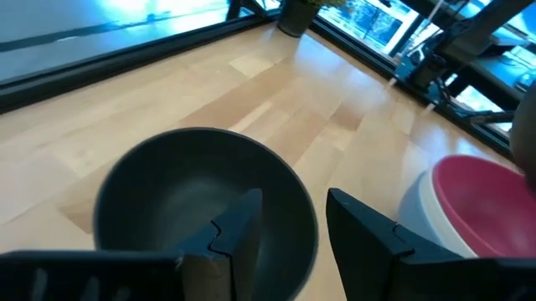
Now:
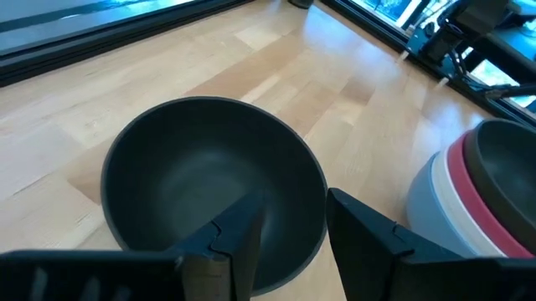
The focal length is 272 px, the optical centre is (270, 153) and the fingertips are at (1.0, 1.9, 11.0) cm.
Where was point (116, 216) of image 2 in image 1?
[107, 244]
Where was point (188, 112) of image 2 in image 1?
[180, 143]
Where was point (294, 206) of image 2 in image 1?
[283, 230]
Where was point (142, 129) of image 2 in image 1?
[137, 159]
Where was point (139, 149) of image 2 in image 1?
[133, 179]
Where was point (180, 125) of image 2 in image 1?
[173, 155]
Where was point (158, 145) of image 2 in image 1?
[151, 175]
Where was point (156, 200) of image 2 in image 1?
[147, 228]
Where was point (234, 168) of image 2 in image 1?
[224, 195]
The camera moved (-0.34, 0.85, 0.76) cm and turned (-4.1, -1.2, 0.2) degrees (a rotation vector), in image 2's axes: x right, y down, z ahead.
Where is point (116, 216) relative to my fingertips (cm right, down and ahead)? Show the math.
In image 1: (107, 244)
Lens distortion: small
With the camera's turn undone = (107, 244) rotated by (4.1, 1.2, -0.2) degrees = (118, 222)
Disparity in y = 222 - 216 = 6 px, too small to triangulate
Depth by eye: about 15.3 cm
Right of the camera = (x - centre x) * depth / focal length = (116 - 270) * 15.3 / 272 = -8.7 cm
Down from the camera = (y - centre y) * depth / focal length = (216 - 153) * 15.3 / 272 = 3.5 cm
Offset = (right, down, depth) - fingertips = (-8.7, 3.5, 15.3) - (1.0, 1.9, 11.0) = (-9.7, 1.6, 4.3) cm
Between the fingers? no
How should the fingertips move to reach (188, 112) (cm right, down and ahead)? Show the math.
In image 1: (180, 143)
Lens distortion: small
With the camera's turn undone = (180, 143) rotated by (4.1, 1.2, -0.2) degrees = (186, 124)
Disparity in y = 124 - 112 = 12 px
Pixels from centre = 124 - 153 = -29 px
Depth = (focal length * move down - pixels from centre * move ahead) / disparity = (272 * 0.85 - (-29) * 0.76) / 12 = (231.2 - (-22.04)) / 12 = 253.24 / 12 = 21.1 cm
Right of the camera = (x - centre x) * depth / focal length = (188 - 270) * 21.1 / 272 = -6.4 cm
Down from the camera = (y - centre y) * depth / focal length = (112 - 153) * 21.1 / 272 = -3.2 cm
Offset = (right, down, depth) - fingertips = (-6.4, -3.2, 21.1) - (1.0, 1.9, 11.0) = (-7.4, -5.1, 10.1) cm
Between the fingers? no
